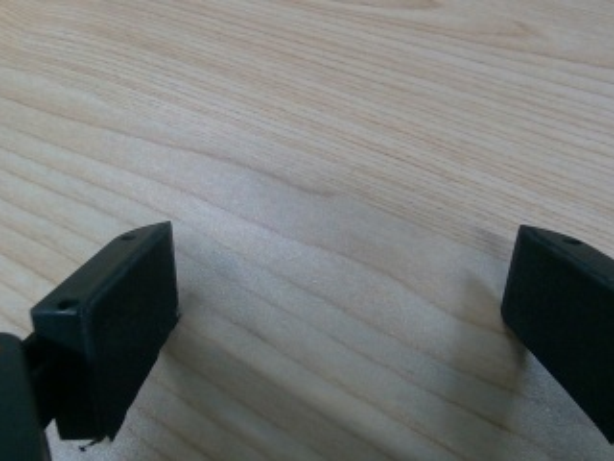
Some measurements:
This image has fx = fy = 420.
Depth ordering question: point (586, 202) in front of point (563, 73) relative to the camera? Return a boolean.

true

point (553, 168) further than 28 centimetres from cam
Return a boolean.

false

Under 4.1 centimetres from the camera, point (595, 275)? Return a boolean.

false

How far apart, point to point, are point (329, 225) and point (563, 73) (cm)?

9.8 centimetres

